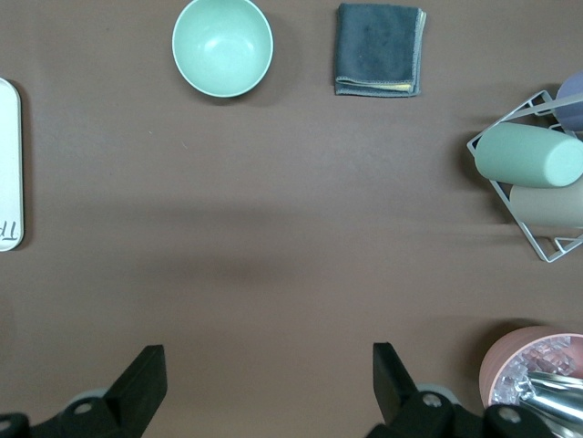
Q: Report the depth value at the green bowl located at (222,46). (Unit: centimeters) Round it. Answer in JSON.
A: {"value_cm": 51}
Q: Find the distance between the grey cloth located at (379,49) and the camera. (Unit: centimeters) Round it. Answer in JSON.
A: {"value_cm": 50}
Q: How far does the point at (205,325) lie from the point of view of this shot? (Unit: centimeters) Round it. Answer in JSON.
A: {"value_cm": 57}
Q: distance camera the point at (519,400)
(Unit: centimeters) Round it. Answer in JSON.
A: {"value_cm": 51}
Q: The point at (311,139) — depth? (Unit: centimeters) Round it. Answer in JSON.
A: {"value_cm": 53}
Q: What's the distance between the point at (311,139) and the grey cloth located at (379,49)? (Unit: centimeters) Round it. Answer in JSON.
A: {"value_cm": 16}
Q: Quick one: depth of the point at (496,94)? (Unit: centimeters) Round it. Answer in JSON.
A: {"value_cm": 52}
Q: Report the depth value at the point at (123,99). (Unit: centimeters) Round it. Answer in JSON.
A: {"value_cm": 53}
